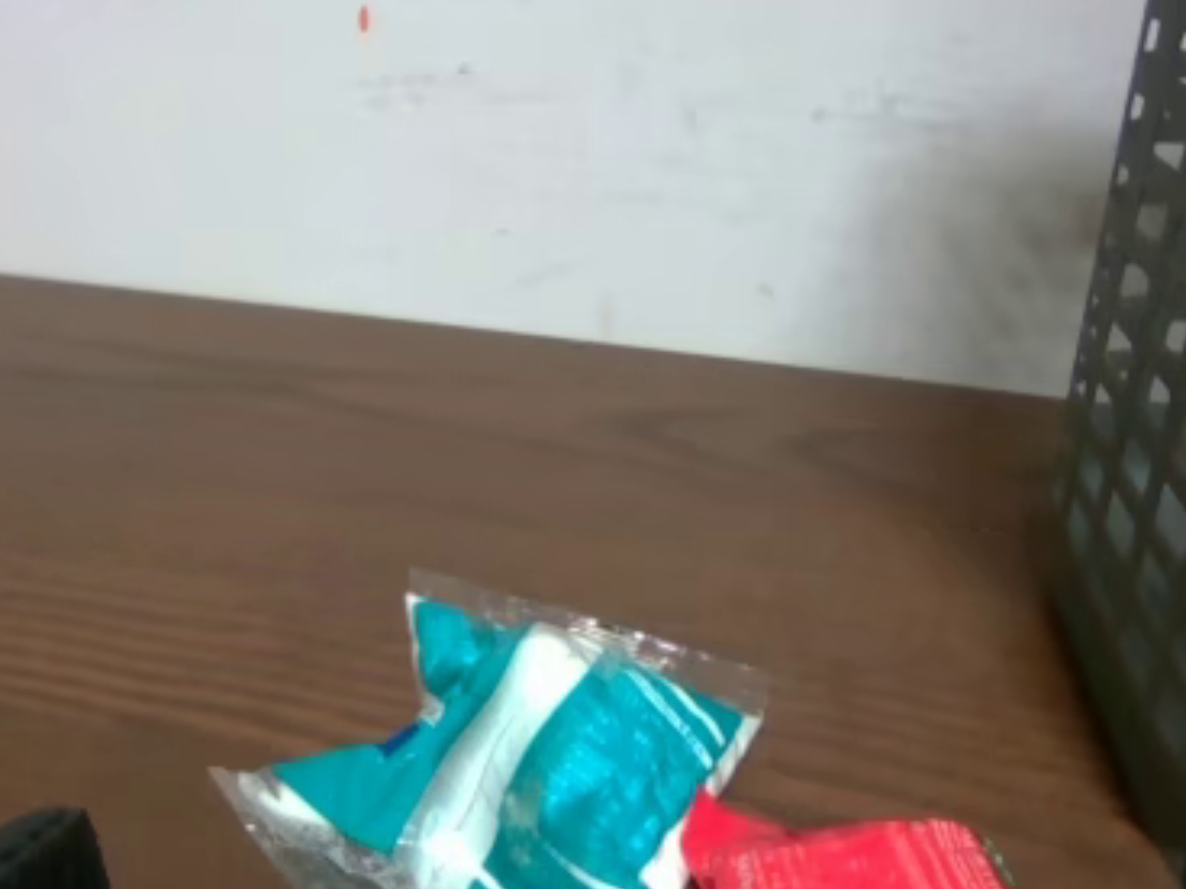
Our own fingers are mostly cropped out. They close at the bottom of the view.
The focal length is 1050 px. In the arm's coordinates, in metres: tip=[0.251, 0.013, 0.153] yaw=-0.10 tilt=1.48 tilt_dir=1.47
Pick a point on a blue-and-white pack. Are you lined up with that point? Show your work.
Blue-and-white pack: at (468, 839)
Going straight down, the gripper lands: below the image
Error right in the image: about -0.019 m
Error up in the image: about 0.094 m
Image right, in the arm's axes = (cos(yaw), sin(yaw)) = (cos(-0.10), sin(-0.10)) = (0.995, -0.100)
Image up, in the arm's axes = (-sin(yaw), cos(yaw)) = (0.100, 0.995)
Move = error right * image right + error up * image up = -0.019 * (0.995, -0.100) + 0.094 * (0.100, 0.995) = (-0.010, 0.095) m
Goal = tip + move = (0.251, 0.013) + (-0.010, 0.095) = (0.241, 0.108) m
Length of the move = sqrt((-0.010)^2 + 0.095^2) = 0.096 m
Lined up (within 0.02 m)? 0.096 >= 0.02, so no
